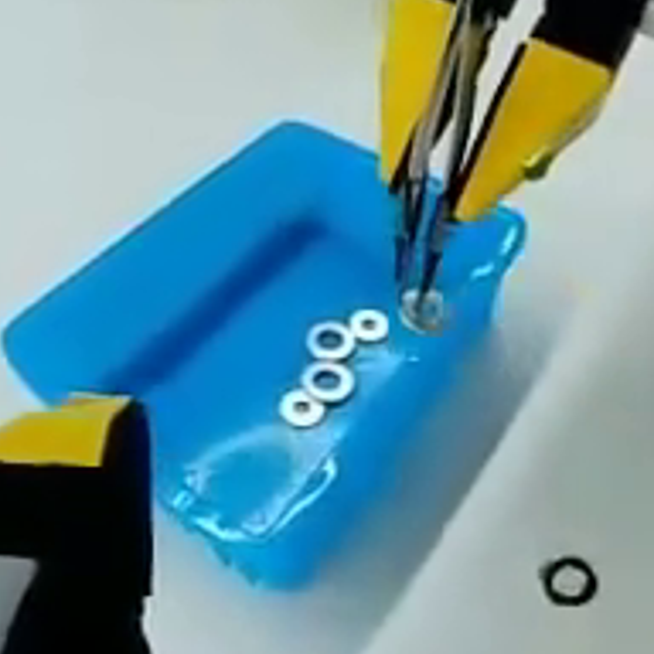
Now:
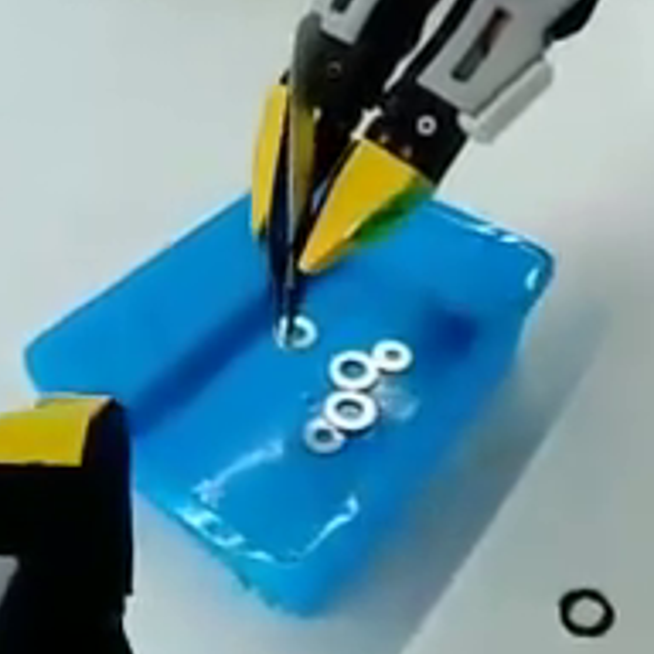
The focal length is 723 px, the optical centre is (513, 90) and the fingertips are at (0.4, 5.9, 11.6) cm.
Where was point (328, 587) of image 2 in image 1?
[309, 559]
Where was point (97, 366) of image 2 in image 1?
[76, 348]
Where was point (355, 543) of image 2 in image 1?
[335, 512]
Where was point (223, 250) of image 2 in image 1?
[200, 222]
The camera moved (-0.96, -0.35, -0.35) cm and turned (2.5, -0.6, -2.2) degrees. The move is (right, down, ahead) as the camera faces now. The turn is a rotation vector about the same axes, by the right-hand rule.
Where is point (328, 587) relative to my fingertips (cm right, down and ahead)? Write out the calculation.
In image 1: (309, 559)
Lens distortion: too large to triangulate
Depth ≈ 17.9 cm
Right of the camera ≈ -5.7 cm
Down from the camera ≈ 15.3 cm
Offset = (right, down, depth) − fingertips = (-5.7, 15.3, 17.9) − (0.4, 5.9, 11.6) = (-6.1, 9.4, 6.3) cm
Is that point where the fingertips would close? no
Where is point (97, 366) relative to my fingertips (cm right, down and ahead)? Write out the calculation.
In image 1: (76, 348)
Lens distortion: too large to triangulate
Depth ≈ 21.3 cm
Right of the camera ≈ -14.8 cm
Down from the camera ≈ 9.8 cm
Offset = (right, down, depth) − fingertips = (-14.8, 9.8, 21.3) − (0.4, 5.9, 11.6) = (-15.2, 3.9, 9.7) cm
Is that point where the fingertips would close? no
